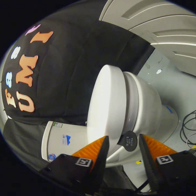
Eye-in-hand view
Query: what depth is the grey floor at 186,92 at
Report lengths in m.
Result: 0.353 metres
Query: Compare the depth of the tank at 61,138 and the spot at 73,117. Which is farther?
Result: the spot at 73,117
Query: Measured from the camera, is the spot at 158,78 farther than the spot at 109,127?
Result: yes
